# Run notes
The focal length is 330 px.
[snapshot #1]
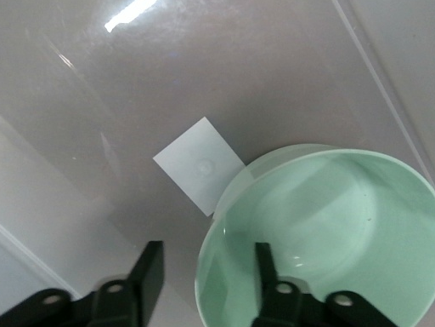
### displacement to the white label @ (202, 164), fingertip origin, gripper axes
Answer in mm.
Left by 4 millimeters / up by 45 millimeters / forward by 16 millimeters.

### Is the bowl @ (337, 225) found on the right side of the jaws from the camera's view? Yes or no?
Yes.

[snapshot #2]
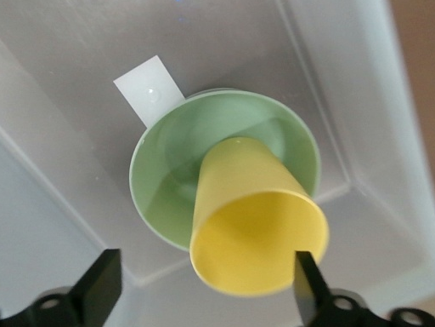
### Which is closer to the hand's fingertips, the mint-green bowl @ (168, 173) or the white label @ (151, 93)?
The mint-green bowl.

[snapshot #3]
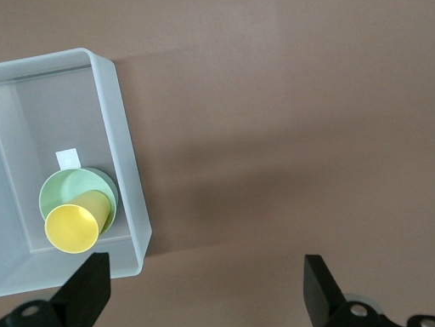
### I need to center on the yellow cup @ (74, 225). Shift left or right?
Left.

